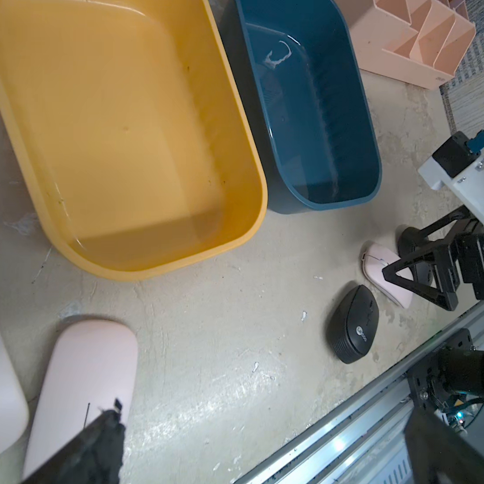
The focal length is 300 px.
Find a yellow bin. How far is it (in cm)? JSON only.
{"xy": [113, 82], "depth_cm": 25.8}
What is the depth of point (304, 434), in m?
0.32
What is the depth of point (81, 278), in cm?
22.8
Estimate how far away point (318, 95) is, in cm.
40.6
